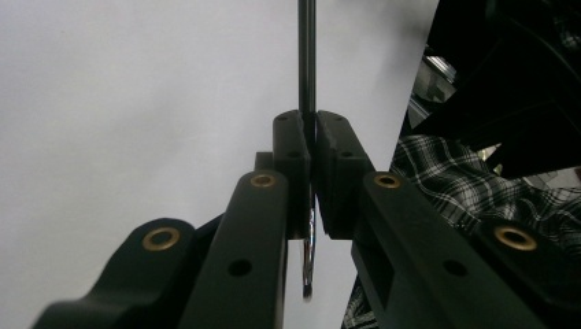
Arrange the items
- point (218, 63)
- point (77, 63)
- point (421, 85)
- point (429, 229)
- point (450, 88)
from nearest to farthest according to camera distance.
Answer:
point (429, 229) → point (77, 63) → point (218, 63) → point (421, 85) → point (450, 88)

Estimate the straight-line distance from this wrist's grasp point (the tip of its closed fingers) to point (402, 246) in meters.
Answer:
0.057

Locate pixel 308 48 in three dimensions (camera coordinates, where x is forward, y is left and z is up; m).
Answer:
(0.092, -0.006, 0.036)

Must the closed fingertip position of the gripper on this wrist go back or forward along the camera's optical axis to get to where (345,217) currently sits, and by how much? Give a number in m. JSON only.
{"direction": "back", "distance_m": 0.022}

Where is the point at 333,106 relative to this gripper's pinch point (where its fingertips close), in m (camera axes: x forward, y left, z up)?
(0.129, -0.029, 0.042)

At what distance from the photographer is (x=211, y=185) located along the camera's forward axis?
0.168 meters

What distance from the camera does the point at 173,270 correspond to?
5.3cm

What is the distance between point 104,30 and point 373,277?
0.627 ft

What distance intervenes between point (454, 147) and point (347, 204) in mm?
357

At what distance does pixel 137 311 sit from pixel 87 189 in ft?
0.399

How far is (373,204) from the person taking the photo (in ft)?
0.229

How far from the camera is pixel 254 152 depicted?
0.618 ft

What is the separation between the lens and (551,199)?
1.134ft

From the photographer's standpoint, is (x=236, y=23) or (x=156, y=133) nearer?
(x=156, y=133)

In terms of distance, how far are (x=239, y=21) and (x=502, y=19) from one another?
31.8 cm

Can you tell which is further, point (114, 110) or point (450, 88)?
point (450, 88)

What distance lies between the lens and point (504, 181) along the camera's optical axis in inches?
14.16

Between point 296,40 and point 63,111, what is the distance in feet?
0.551

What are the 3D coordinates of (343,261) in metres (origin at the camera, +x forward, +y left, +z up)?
(0.192, -0.034, -0.062)

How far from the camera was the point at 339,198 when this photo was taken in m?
0.084

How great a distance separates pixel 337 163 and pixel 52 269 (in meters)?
0.129

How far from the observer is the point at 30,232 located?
0.411ft

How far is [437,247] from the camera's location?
2.22 inches

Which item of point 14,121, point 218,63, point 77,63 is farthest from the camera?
point 218,63

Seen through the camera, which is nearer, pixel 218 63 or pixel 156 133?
pixel 156 133

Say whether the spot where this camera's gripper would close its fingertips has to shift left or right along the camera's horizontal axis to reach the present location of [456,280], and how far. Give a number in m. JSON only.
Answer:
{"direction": "right", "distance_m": 0.023}

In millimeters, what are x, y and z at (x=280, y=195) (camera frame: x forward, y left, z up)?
(72, 3, -7)
